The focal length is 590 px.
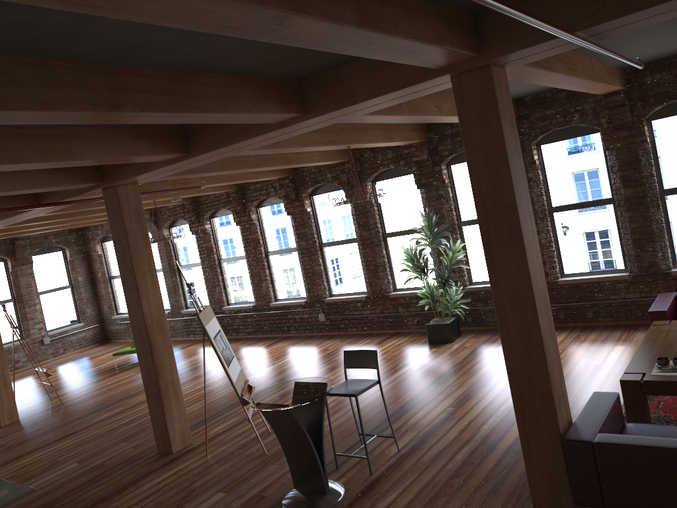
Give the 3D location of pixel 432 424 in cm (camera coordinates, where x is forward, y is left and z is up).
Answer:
(598, -96, -201)

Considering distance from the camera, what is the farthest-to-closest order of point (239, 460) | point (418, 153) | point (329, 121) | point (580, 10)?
point (418, 153) > point (239, 460) > point (329, 121) > point (580, 10)

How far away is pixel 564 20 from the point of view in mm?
3415

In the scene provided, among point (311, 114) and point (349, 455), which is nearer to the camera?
point (311, 114)

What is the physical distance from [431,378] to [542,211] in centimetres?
302

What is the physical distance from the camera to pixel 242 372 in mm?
6627

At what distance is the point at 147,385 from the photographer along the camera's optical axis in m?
6.69

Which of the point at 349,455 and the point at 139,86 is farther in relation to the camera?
the point at 349,455

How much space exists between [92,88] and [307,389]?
293cm

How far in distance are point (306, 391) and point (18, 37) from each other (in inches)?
132

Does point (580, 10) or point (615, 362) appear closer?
point (580, 10)

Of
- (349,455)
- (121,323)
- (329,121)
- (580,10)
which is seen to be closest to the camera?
(580,10)

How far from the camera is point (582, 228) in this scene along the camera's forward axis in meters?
8.41

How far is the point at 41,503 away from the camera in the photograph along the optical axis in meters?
5.95

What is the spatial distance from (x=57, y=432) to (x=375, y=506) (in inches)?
227

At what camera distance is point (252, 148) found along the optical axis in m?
5.68

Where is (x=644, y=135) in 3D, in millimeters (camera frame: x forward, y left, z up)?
(7587, -3961, 1187)

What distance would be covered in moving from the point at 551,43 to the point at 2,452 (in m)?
8.43

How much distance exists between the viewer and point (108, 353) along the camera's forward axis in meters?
14.1

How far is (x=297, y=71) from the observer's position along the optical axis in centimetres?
427

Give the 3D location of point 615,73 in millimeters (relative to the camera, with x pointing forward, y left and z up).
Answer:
(7138, -3380, 1874)

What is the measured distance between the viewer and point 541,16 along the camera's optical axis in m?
3.49

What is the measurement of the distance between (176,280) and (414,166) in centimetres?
703
